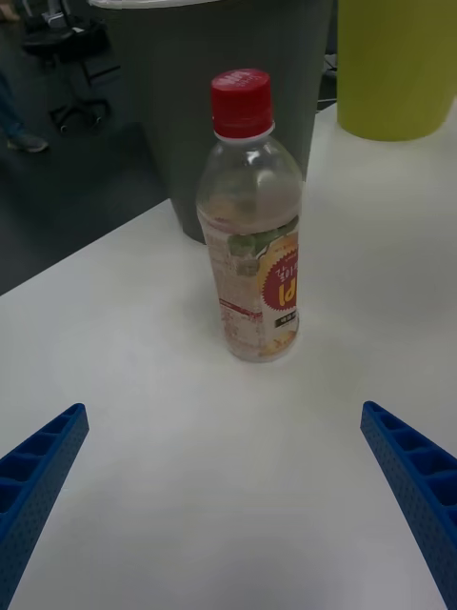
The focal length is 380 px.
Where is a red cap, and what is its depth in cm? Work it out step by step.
Position in the image: (243, 102)
Edge pixels: (239, 70), (244, 137)
Span in the image = √((244 - 239)² + (137 - 70)²) = 67 px
True span ≈ 3.4 cm
Distance from the camera = focal length · true span / span in the image = 380 · 3.4 / 67 = 19.3 cm
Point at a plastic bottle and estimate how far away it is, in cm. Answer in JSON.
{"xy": [249, 200], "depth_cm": 20.7}
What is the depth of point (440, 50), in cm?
44.0
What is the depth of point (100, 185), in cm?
211.6
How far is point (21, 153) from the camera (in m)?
2.549
